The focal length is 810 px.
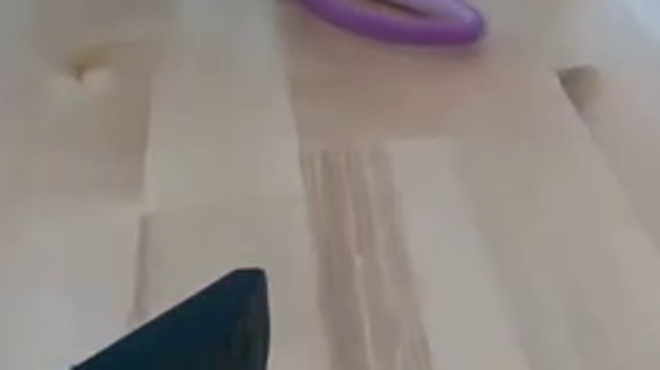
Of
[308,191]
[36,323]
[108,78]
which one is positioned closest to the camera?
[36,323]

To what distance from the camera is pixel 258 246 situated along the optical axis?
0.226 m

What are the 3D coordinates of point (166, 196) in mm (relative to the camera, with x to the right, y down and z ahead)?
(-47, 3, 243)

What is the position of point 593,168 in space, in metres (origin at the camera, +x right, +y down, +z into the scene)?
(0.082, -0.005, 0.246)

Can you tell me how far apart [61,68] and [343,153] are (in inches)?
4.41

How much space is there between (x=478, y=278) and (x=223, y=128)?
100mm

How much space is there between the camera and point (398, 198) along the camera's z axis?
0.783ft

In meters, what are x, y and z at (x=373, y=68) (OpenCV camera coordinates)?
(0.016, -0.042, 0.291)

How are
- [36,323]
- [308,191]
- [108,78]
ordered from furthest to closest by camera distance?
[108,78] → [308,191] → [36,323]

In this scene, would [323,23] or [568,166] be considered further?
[323,23]

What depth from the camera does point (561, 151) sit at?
0.252 m

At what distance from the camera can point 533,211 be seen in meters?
0.233

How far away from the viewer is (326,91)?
0.921 ft

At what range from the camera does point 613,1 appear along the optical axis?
0.324m

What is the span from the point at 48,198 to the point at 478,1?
0.182 metres

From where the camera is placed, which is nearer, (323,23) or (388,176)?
(388,176)

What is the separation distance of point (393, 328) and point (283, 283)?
0.032 metres

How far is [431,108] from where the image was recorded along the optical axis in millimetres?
272

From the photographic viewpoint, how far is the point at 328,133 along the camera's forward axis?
26.2 centimetres

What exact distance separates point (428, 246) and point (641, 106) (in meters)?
0.102

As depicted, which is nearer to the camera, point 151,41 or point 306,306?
point 306,306

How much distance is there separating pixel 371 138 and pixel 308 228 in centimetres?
4.5

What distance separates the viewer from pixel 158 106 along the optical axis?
0.277 metres
